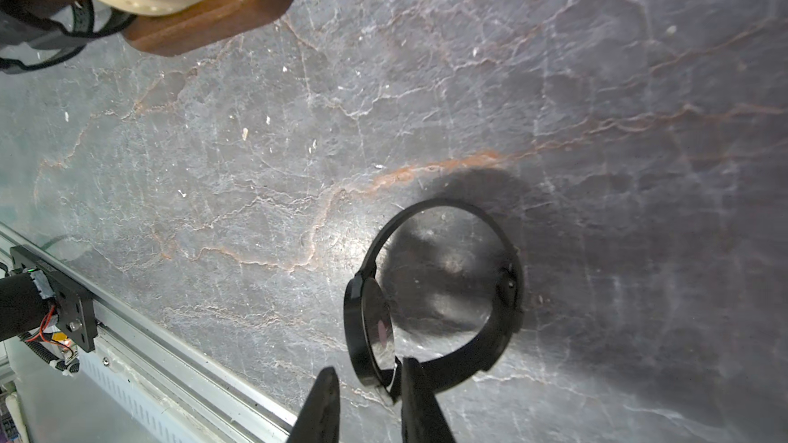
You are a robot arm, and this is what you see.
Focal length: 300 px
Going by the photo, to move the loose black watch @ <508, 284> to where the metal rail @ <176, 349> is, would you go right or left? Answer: Left
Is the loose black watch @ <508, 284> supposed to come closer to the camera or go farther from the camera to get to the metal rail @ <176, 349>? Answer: Farther
